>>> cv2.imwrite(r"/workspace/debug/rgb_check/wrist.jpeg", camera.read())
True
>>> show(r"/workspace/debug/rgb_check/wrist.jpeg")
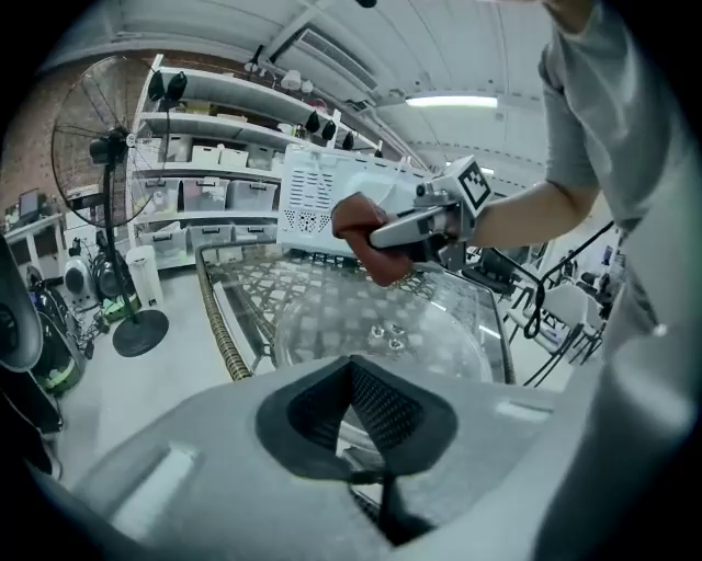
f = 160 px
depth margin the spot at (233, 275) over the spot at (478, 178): 11 cm
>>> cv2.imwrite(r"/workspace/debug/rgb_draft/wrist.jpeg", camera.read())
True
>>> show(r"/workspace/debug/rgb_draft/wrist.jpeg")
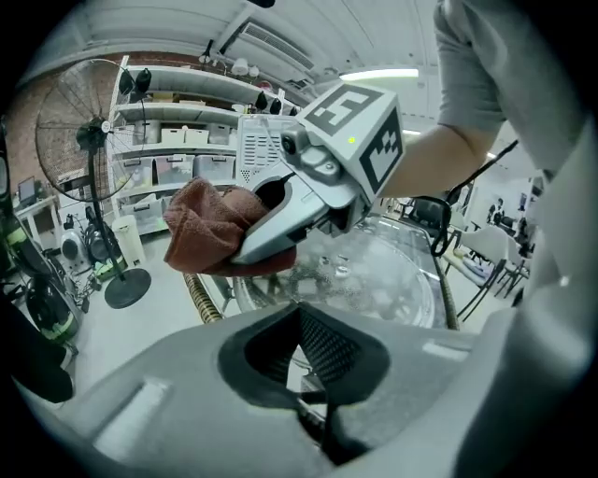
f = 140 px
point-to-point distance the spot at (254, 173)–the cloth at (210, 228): 29 cm
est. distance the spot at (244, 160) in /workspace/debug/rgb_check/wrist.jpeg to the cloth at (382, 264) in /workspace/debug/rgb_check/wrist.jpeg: 169 cm
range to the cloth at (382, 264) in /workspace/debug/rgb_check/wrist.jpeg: 21 cm
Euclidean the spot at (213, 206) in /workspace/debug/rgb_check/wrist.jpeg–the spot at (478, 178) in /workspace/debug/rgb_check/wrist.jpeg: 177 cm
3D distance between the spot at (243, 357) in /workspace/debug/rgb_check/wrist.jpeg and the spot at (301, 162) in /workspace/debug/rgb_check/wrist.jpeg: 37 cm
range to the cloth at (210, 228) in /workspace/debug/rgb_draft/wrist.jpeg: 12 cm
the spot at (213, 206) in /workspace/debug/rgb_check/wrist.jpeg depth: 115 cm
